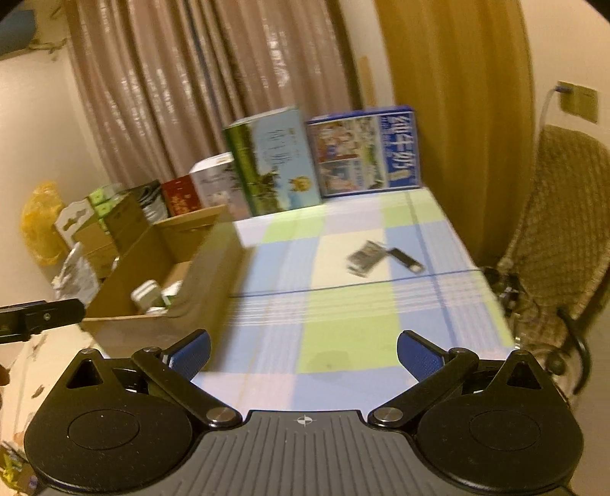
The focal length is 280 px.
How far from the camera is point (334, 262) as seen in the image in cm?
57.0

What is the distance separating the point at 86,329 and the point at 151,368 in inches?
18.27

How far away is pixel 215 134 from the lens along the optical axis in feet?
5.075

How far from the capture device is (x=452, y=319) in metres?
0.387

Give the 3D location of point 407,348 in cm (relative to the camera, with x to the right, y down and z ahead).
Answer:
(4.5, 3.7, 11.5)

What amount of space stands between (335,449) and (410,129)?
758mm

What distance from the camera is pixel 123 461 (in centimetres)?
3.6

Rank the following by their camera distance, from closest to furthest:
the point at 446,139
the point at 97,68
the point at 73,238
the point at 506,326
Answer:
the point at 506,326
the point at 446,139
the point at 73,238
the point at 97,68

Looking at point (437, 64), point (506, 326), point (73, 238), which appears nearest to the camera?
point (506, 326)

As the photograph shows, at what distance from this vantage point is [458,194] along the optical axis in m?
0.838

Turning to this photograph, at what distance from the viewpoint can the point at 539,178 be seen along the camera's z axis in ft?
2.052

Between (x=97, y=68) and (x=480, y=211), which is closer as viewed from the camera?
(x=480, y=211)

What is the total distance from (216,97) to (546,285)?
5.873ft

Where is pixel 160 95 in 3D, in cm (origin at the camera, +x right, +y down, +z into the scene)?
(-89.3, -105.0, 138.9)

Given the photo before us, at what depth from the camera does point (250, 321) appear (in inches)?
19.38

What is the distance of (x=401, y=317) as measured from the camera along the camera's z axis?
0.420 m

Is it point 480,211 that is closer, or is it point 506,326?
point 506,326

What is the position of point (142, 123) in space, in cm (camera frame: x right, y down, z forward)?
(-105.1, -91.4, 147.6)

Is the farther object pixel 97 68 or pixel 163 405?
pixel 97 68

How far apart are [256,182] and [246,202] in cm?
7.1

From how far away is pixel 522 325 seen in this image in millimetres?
655

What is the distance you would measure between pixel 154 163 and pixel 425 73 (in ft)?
5.535

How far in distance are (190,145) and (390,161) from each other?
4.654 feet
